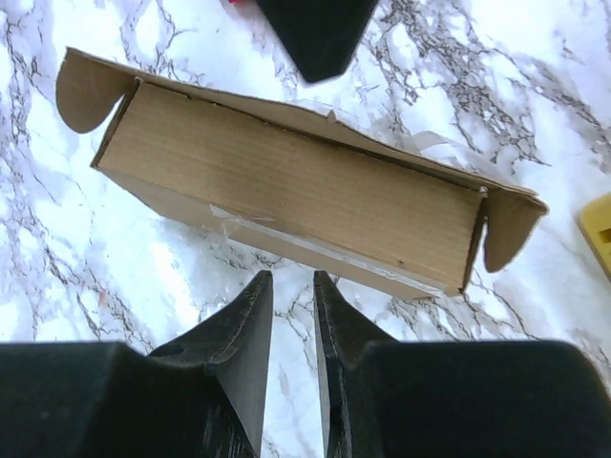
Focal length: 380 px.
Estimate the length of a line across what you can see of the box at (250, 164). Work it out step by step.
True span ≈ 19.6 cm
Opposite edges: (56, 97), (512, 256)
Apparent span = √((512 − 56)² + (256 − 97)²) = 483 px
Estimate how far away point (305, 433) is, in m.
0.242
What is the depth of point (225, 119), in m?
0.177
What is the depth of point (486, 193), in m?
0.171
